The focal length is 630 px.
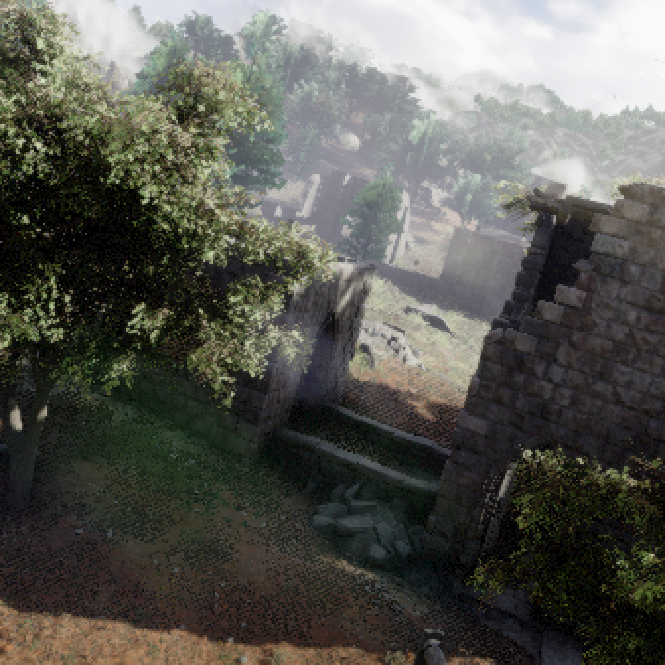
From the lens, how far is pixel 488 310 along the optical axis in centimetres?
4779

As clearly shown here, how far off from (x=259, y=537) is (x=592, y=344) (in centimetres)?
797

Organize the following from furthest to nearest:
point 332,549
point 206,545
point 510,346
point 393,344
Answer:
point 393,344, point 332,549, point 510,346, point 206,545

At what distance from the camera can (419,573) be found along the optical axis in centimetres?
1440

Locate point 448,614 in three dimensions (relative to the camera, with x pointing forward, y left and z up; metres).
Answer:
(13.37, -2.49, -5.87)

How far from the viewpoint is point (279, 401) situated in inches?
664

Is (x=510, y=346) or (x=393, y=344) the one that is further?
(x=393, y=344)

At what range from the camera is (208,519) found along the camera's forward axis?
13.3m

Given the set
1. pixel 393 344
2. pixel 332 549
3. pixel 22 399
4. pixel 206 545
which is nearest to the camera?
pixel 206 545

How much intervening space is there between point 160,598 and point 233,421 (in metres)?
5.83

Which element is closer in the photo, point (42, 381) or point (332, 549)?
point (42, 381)

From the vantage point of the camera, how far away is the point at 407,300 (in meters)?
44.1

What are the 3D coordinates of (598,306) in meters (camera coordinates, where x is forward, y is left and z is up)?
(12.78, -5.63, 0.54)

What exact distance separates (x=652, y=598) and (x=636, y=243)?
902 centimetres

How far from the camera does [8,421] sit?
11758 mm

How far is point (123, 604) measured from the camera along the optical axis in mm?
10593

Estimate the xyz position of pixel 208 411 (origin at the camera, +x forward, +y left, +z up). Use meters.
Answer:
(16.58, 3.07, -1.97)

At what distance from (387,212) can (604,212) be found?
2611 cm

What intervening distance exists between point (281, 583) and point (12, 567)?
444 cm

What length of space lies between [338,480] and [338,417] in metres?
3.50

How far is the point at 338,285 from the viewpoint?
59.2 feet

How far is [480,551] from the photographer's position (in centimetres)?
1448

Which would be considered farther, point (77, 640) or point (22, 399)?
point (22, 399)
